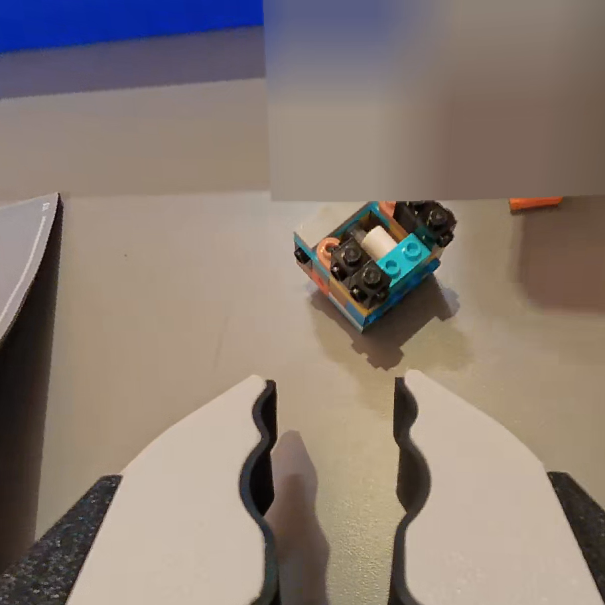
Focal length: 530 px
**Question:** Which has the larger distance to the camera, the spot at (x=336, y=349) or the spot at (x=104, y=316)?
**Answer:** spot at (x=104, y=316)

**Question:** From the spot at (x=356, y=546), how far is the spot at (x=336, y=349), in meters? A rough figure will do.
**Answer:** 0.06

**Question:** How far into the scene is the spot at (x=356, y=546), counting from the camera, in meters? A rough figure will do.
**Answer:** 0.14

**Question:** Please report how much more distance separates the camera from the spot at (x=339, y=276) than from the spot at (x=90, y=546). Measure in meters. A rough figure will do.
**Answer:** 0.08

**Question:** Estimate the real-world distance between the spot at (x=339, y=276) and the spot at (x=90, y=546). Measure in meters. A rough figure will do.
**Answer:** 0.10

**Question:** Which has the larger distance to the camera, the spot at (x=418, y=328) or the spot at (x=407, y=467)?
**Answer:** spot at (x=418, y=328)

